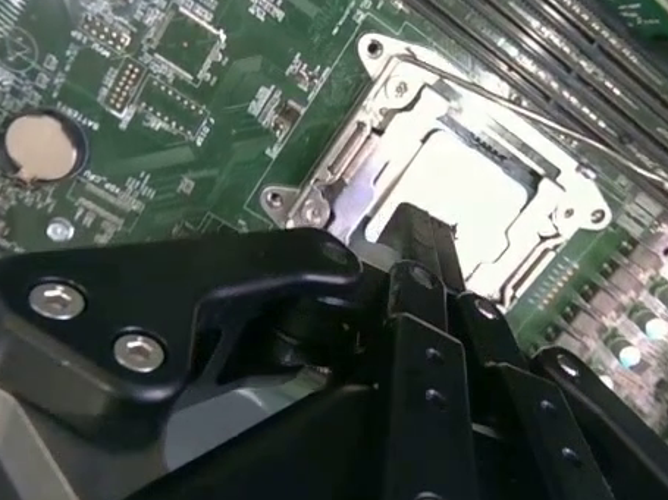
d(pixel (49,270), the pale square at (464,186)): 13.4 cm
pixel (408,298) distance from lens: 11.2 cm
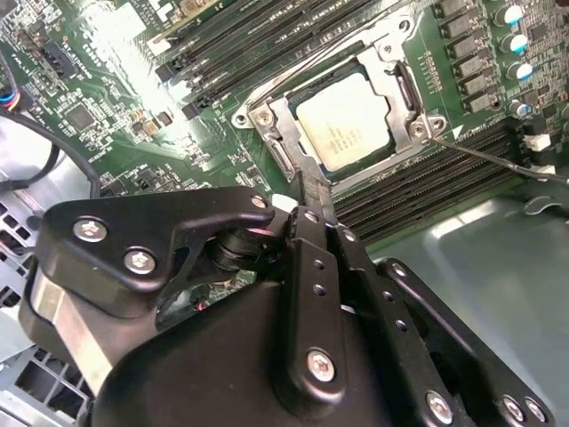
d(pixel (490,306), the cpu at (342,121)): 11.9 cm
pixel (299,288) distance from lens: 8.0 cm
